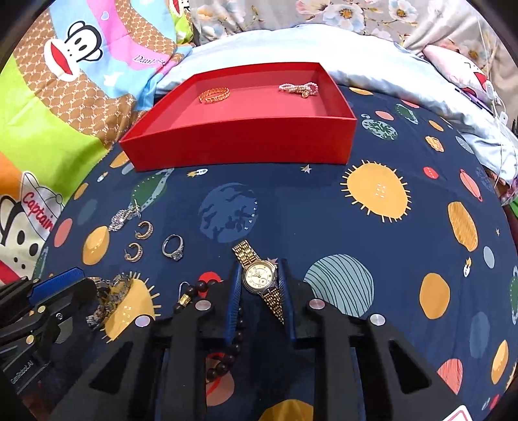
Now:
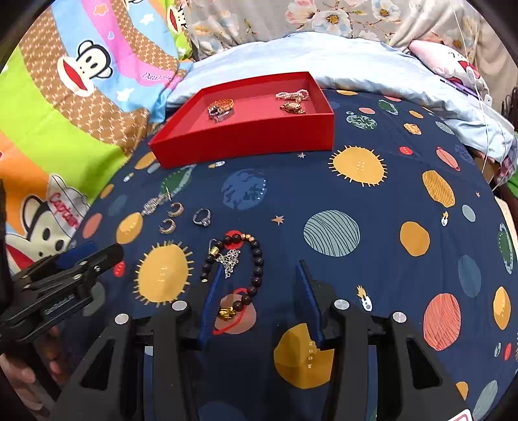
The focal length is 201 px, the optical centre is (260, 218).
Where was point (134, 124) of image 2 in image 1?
[118, 112]
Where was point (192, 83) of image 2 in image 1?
[186, 68]
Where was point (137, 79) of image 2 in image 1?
[128, 62]
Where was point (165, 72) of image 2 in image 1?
[159, 56]
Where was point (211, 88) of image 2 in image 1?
[205, 74]
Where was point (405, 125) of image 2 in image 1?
[427, 139]
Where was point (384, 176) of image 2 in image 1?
[408, 207]
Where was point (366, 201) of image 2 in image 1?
[385, 244]
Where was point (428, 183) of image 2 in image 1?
[453, 218]
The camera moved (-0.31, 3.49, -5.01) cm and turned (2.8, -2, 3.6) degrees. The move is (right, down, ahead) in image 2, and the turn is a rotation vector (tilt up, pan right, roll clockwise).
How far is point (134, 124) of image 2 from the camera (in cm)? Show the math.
In image 1: (118, 112)
Lens distortion: too large to triangulate
Depth: about 37.1 cm
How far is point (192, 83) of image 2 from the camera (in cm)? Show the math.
In image 1: (186, 68)
Lens distortion: too large to triangulate
Depth: about 45.8 cm
